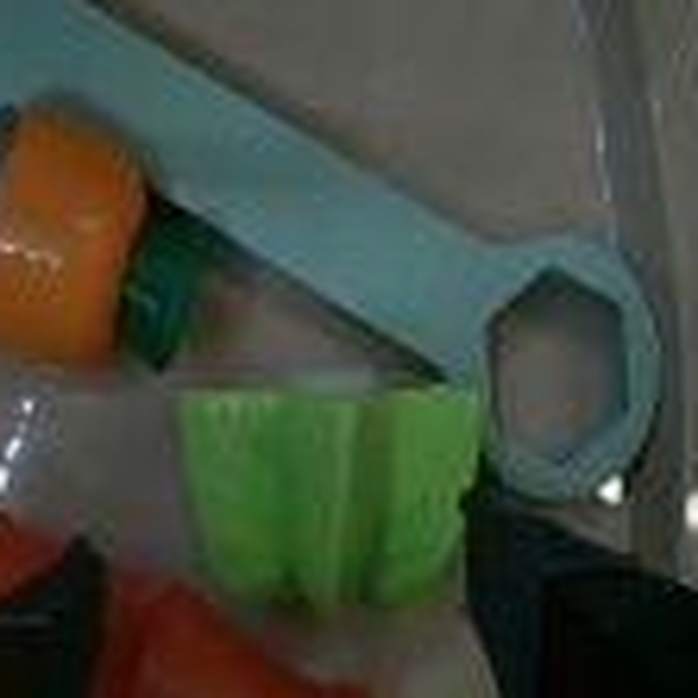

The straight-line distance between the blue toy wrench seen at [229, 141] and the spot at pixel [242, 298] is 2 cm.
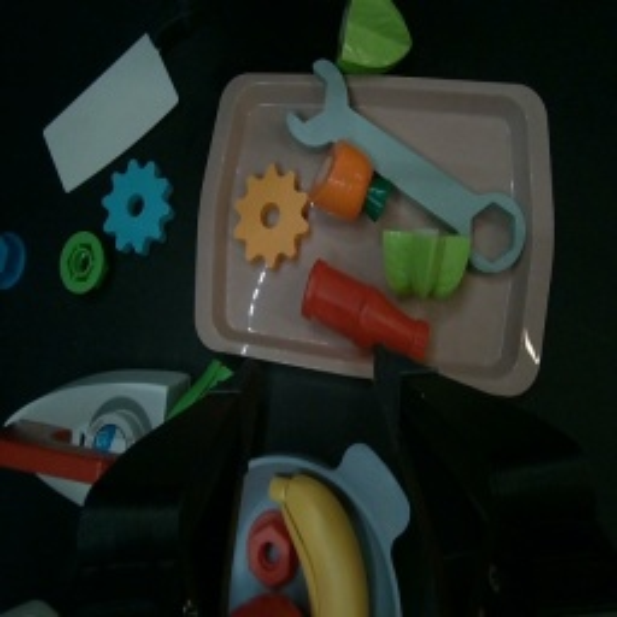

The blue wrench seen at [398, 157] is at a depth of 25 cm.
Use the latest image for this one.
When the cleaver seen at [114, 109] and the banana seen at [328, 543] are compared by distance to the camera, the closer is the banana.
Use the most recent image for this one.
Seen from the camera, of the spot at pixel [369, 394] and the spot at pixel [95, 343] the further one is the spot at pixel [95, 343].
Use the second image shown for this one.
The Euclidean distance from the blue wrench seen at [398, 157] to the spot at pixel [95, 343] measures 24 cm.
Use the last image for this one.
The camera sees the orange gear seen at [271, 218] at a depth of 27 cm.
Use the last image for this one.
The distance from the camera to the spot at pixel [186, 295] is 27 cm.
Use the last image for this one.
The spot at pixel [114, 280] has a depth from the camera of 28 cm.
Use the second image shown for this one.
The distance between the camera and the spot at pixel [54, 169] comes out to 31 cm.
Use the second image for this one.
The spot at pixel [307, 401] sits 25 cm from the camera.
